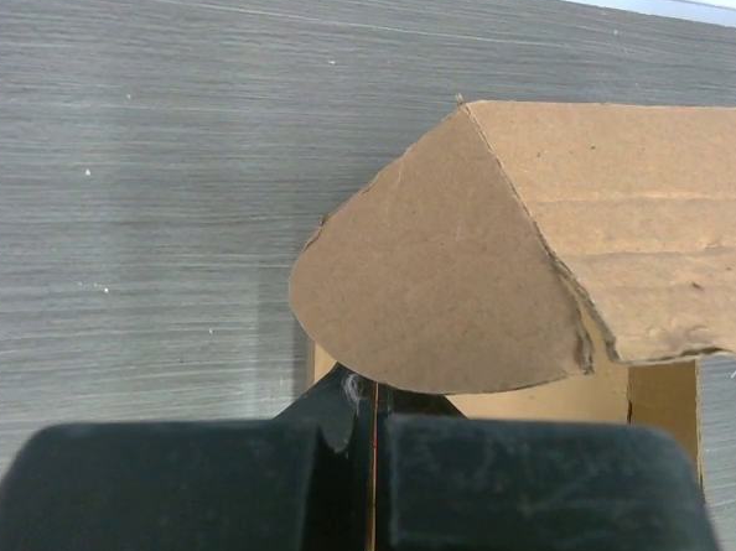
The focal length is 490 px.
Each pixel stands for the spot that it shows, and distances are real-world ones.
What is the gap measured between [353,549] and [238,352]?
0.257 metres

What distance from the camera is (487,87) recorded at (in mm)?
365

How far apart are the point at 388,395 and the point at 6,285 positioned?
0.286 metres

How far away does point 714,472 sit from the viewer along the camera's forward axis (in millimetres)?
394

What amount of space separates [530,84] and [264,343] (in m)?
0.280

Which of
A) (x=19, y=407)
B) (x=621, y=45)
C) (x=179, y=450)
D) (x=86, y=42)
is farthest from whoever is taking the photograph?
(x=621, y=45)

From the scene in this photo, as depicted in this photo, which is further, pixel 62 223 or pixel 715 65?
pixel 715 65

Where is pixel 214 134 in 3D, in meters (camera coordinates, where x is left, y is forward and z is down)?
(0.099, 0.316, -0.091)

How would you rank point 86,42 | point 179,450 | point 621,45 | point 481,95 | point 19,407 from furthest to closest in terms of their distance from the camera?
1. point 621,45
2. point 481,95
3. point 86,42
4. point 19,407
5. point 179,450

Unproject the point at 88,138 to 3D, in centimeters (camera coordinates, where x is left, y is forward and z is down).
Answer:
(17.1, 29.8, -8.4)

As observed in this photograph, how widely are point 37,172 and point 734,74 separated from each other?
555mm

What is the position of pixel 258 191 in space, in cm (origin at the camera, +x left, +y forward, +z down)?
(7.2, 32.0, -5.5)

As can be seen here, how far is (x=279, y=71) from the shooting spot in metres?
0.329

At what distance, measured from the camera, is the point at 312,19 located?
336mm

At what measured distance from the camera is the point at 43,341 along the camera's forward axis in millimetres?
285

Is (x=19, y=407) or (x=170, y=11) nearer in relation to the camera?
(x=19, y=407)

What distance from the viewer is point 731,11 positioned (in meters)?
0.426

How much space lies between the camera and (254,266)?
1.040 ft

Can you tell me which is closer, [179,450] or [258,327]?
[179,450]

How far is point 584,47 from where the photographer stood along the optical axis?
388 mm

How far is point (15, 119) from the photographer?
29.0 cm

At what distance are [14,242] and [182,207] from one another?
96 millimetres

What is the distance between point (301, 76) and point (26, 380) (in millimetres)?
255
